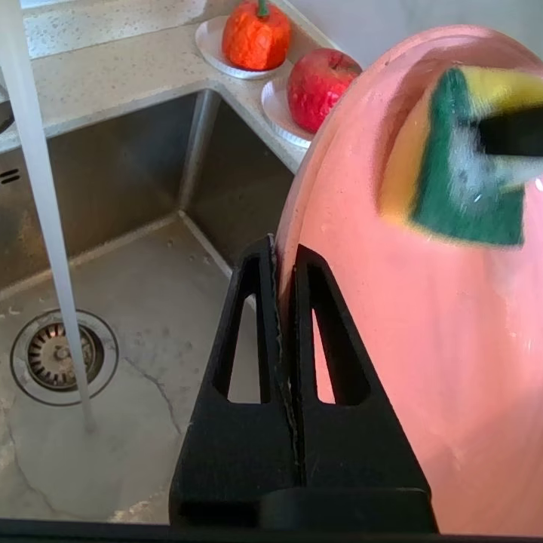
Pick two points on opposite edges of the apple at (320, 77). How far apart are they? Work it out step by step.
Actual span ≈ 8.1 cm
Edges: (292, 116), (340, 51)
Span in pixels = √((340 - 292)² + (116 - 51)²) = 81 px
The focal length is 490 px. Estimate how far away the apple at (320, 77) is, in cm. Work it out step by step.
Depth = focal length × actual span / span in pixels = 490 × 8.1 / 81 = 49.0 cm
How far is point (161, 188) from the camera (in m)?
0.613
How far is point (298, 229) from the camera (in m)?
0.123
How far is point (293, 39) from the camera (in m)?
0.566
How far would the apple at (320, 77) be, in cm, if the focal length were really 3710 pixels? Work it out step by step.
Depth = focal length × actual span / span in pixels = 3710 × 8.1 / 81 = 371.0 cm
